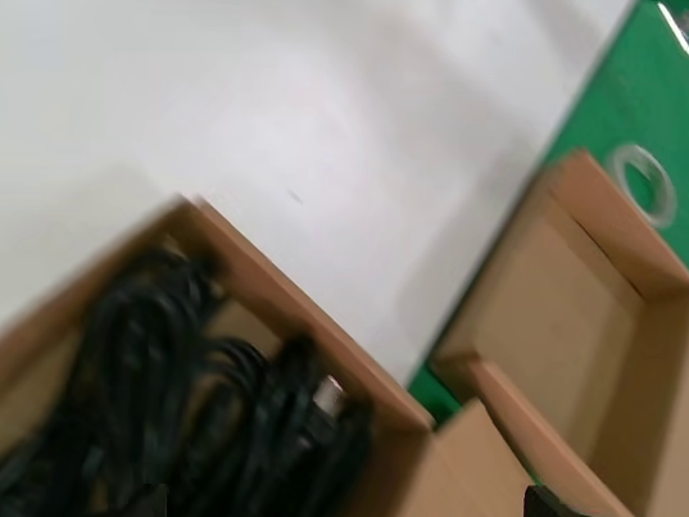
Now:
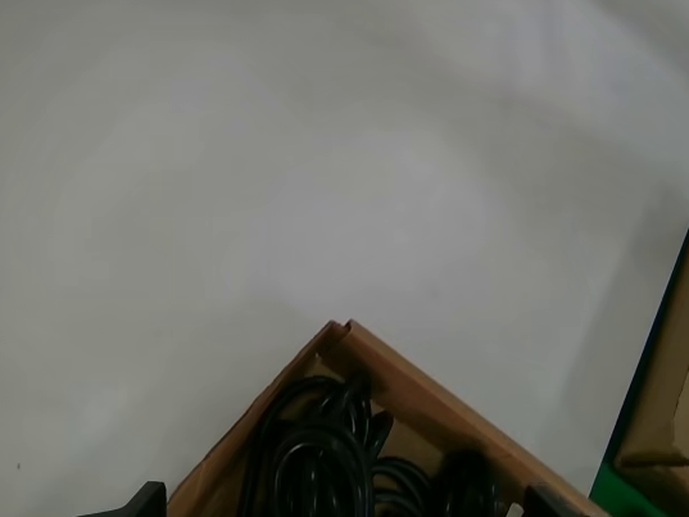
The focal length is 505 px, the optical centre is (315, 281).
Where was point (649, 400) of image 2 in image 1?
[465, 312]
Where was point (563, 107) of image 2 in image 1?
[443, 45]
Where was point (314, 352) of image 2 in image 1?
[164, 230]
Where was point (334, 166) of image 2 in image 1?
[211, 57]
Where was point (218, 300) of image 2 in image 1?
[72, 171]
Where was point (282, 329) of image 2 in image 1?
[138, 208]
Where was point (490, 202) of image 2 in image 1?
[360, 121]
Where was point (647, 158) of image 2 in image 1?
[507, 108]
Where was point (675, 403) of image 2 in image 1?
[482, 313]
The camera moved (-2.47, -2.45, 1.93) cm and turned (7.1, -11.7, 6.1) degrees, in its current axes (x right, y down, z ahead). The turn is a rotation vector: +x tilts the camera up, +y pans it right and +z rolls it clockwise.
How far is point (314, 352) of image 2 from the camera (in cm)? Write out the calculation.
Same point in image 1: (164, 230)
Lens distortion: small
Corrected for the turn = (164, 230) rotated by (-7.1, 11.7, -6.1) degrees = (270, 304)
Parallax in y = 304 - 352 = -48 px
Pixels from centre = 304 - 281 = 23 px
Depth = (focal length * move down - pixels from centre * move ahead) / parallax = (505 * (-2.45) - 23 * 1.93) / (-48) = (-1237.25 - 44.39) / (-48) = -1281.64 / (-48) = 26.7 cm
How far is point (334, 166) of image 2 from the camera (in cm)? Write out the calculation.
Same point in image 1: (211, 57)
Lens distortion: small
Corrected for the turn = (211, 57) rotated by (-7.1, 11.7, -6.1) degrees = (299, 139)
Parallax in x = 299 - 334 = -35 px
Pixels from centre = 299 - 315 = -16 px
Depth = (focal length * move right - pixels from centre * move ahead) / parallax = (505 * (-2.47) - (-16) * 1.93) / (-35) = (-1247.35 - (-30.88)) / (-35) = -1216.47 / (-35) = 34.8 cm
